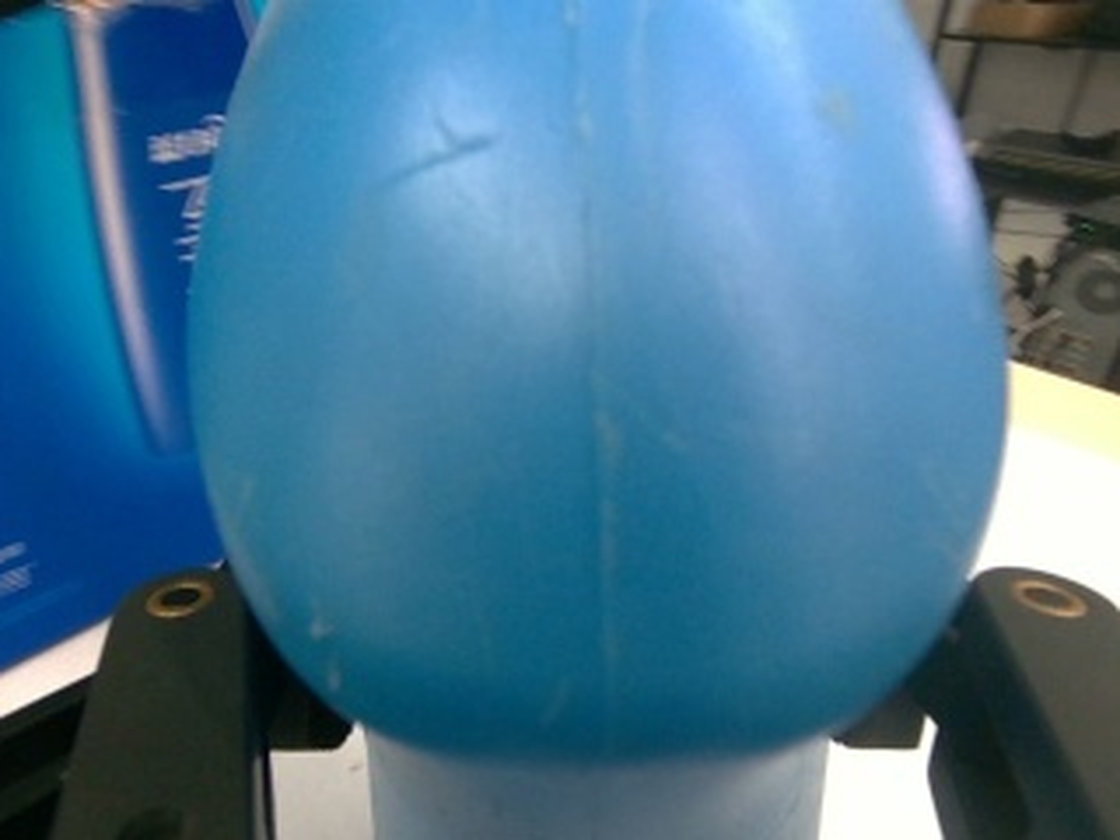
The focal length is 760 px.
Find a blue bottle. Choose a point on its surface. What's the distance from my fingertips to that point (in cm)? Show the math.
Where the fingertips would meet: pixel (552, 463), depth: about 11.2 cm
Blue bottle: pixel (600, 337), depth: about 5.0 cm
Forward = object depth - fingertip depth = 5.0 - 11.2 = -6.2 cm
Right of the fingertips: about -0.2 cm
Down from the fingertips: about -1.2 cm
Total distance = sqrt(forward^2 + right^2 + down^2) = sqrt((-6.2)^2 + (-0.2)^2 + (-1.2)^2) = 6.3 cm
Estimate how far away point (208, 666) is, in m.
0.07
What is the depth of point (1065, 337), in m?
1.35
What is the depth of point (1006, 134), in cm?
244.3
